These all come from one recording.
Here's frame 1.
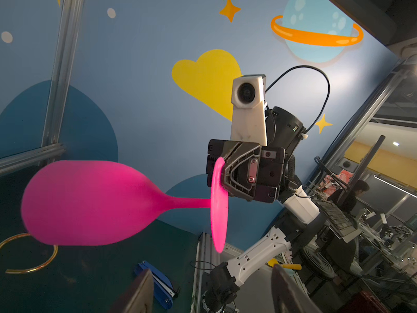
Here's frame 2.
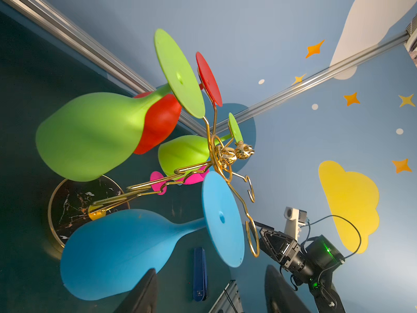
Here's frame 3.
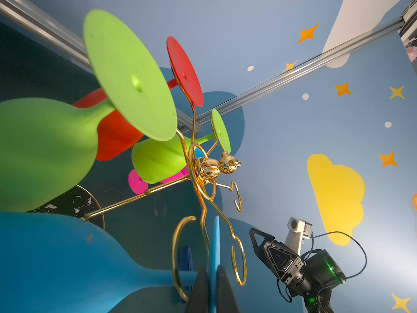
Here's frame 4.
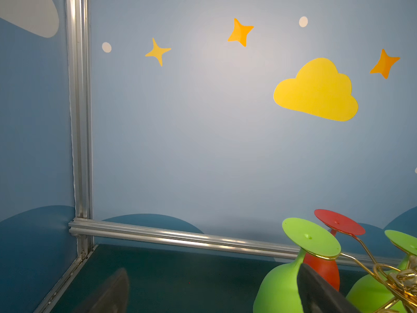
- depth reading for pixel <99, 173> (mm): 494
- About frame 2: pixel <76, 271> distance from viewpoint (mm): 156
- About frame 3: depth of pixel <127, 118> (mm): 93
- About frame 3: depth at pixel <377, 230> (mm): 628
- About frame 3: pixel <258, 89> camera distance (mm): 815
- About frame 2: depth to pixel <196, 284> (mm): 532
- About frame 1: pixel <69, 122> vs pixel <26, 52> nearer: pixel <26, 52>
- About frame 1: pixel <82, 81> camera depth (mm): 659
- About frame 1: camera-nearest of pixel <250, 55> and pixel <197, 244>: pixel <250, 55>
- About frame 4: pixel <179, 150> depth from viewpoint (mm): 493
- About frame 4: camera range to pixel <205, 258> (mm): 536
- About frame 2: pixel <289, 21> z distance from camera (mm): 523
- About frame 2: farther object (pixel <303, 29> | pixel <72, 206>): pixel <303, 29>
